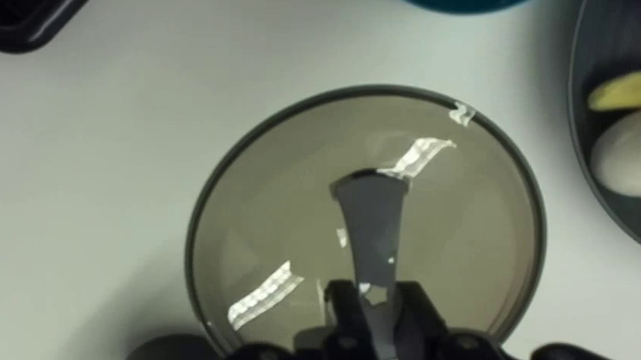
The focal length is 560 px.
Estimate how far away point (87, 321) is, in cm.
40.4
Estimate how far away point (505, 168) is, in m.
0.172
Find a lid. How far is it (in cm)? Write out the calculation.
Position in the image: (369, 134)
Endpoints: (191, 223), (541, 209)
Size in pixels = √((541 − 191)² + (223 − 209)²) = 350 px
Actual size ≈ 11.1 cm
Distance from the camera = focal length × actual size / size in pixels = 560 × 11.1 / 350 = 17.8 cm
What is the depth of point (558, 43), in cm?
30.3
